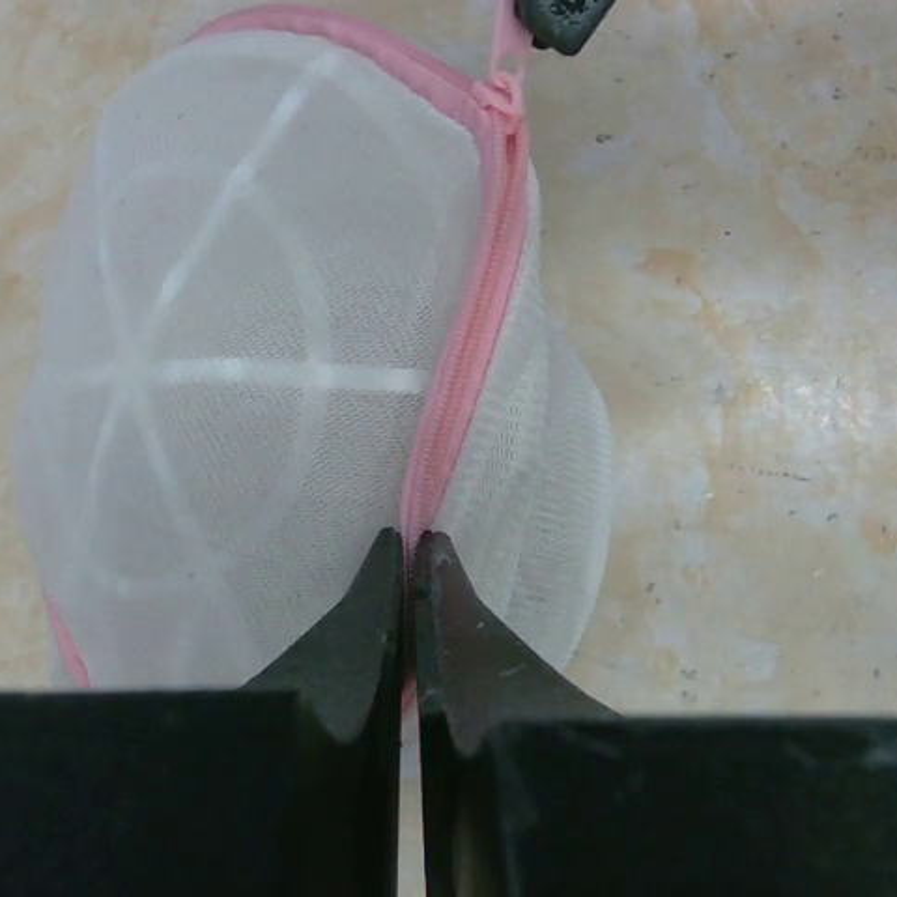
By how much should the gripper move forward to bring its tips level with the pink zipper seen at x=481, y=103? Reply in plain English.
The pink zipper seen at x=481, y=103: 5.7 cm.
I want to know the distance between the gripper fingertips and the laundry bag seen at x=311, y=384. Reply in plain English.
About 3.6 cm from the laundry bag.
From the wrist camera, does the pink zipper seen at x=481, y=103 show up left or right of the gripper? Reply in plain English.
Right.
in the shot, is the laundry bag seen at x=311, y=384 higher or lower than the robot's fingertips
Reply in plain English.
In the shot, the laundry bag seen at x=311, y=384 appears higher than the robot's fingertips.
